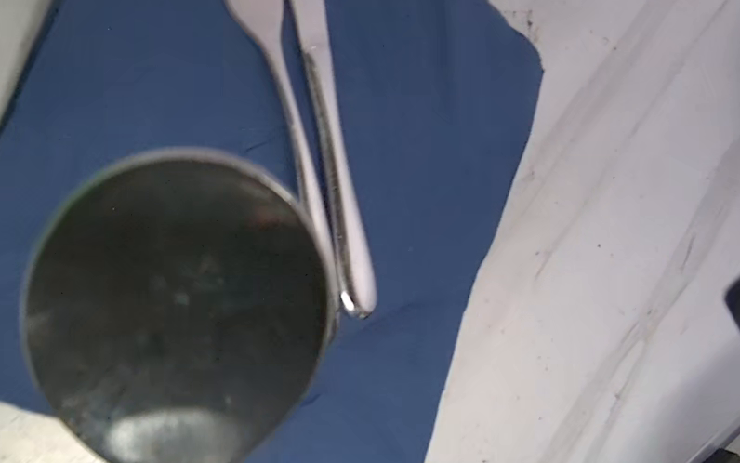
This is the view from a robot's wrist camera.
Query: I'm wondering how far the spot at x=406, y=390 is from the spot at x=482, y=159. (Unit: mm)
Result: ~96 mm
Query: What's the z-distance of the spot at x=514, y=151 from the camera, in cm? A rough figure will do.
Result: Its depth is about 30 cm.
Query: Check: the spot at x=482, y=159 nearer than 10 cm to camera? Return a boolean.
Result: false
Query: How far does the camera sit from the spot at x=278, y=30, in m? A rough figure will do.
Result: Somewhere near 0.21 m.
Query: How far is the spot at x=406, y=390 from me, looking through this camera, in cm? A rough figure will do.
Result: I'd say 27 cm.
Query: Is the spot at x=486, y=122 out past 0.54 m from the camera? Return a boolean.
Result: false
